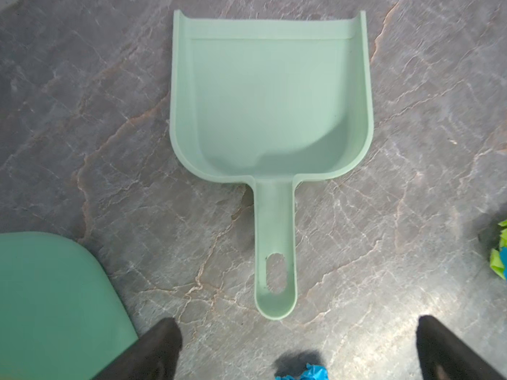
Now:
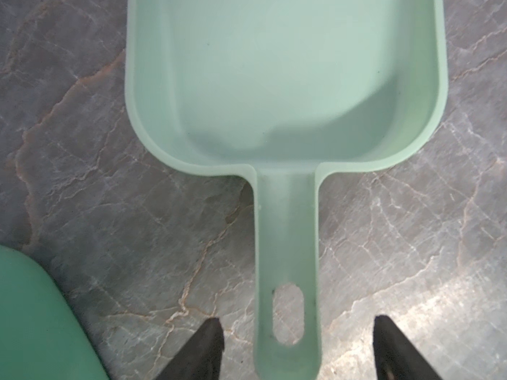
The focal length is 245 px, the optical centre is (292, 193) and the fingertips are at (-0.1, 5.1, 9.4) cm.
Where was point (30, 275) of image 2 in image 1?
[83, 259]
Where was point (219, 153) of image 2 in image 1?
[228, 169]
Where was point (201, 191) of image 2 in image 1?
[214, 196]
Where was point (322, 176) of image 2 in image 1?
[296, 182]
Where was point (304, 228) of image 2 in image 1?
[286, 217]
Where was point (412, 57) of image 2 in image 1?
[355, 104]
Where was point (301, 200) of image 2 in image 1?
[284, 199]
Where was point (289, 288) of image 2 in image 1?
[276, 255]
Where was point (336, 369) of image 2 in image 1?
[312, 327]
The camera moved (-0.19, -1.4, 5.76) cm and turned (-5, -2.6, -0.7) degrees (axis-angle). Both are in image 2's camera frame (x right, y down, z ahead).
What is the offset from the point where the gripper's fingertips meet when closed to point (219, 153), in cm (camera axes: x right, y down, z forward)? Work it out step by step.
Same point in image 1: (228, 169)
Lens distortion: small
Corrected for the turn = (228, 169) rotated by (5, 2.6, 0.7) degrees = (239, 147)
Shift in x = 239 - 219 = 20 px
Pixels from centre = 239 - 292 = -53 px
Depth = (focal length * move right - pixels from centre * move ahead) / shift = (245 * (-0.19) - (-53) * 5.76) / 20 = (-46.55 - (-305.28)) / 20 = 258.73 / 20 = 12.9 cm
Right of the camera = (x - centre x) * depth / focal length = (219 - 292) * 12.9 / 245 = -3.8 cm
Down from the camera = (y - centre y) * depth / focal length = (153 - 193) * 12.9 / 245 = -2.1 cm
Offset = (right, down, depth) - fingertips = (-3.8, -2.1, 12.9) - (-0.1, 5.1, 9.4) = (-3.7, -7.2, 3.5) cm
If I closed now, would that point be between the fingertips? no
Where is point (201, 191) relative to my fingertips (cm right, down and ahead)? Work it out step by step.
Same point in image 1: (214, 196)
Lens distortion: small
Corrected for the turn = (214, 196) rotated by (5, 2.6, 0.7) degrees = (226, 174)
Shift in x = 226 - 201 = 25 px
Pixels from centre = 226 - 292 = -66 px
Depth = (focal length * move right - pixels from centre * move ahead) / shift = (245 * (-0.19) - (-66) * 5.76) / 25 = (-46.55 - (-380.16)) / 25 = 333.61 / 25 = 13.3 cm
Right of the camera = (x - centre x) * depth / focal length = (201 - 292) * 13.3 / 245 = -4.9 cm
Down from the camera = (y - centre y) * depth / focal length = (191 - 193) * 13.3 / 245 = -0.1 cm
Offset = (right, down, depth) - fingertips = (-4.9, -0.1, 13.3) - (-0.1, 5.1, 9.4) = (-4.8, -5.2, 3.9) cm
If I closed now, would that point be between the fingertips? no
